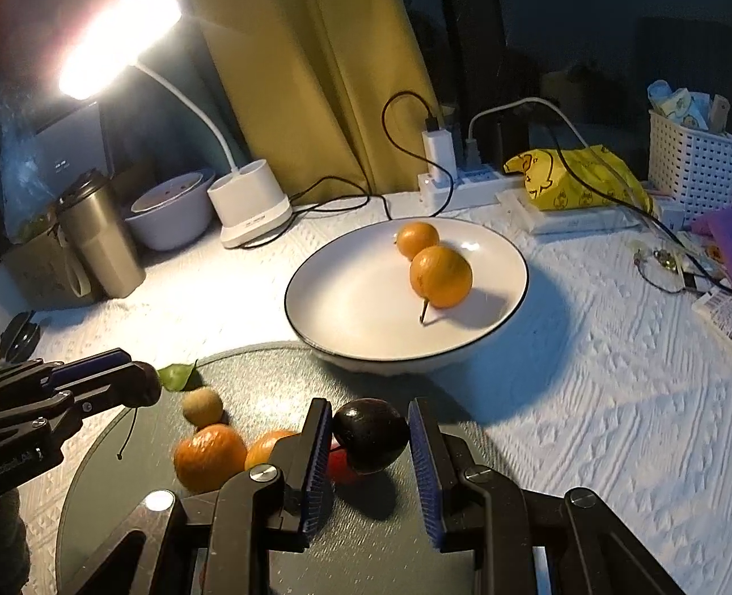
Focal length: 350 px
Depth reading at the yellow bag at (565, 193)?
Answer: Approximately 27.8cm
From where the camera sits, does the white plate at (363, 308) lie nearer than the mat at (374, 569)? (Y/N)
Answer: N
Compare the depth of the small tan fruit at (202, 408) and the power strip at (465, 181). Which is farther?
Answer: The power strip
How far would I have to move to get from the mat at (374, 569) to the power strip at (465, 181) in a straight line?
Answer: Approximately 37.3cm
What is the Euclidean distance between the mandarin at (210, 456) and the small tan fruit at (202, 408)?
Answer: Approximately 5.6cm
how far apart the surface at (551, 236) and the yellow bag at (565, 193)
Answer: Approximately 4.5cm
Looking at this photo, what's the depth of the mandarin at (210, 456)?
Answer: Approximately 14.8cm
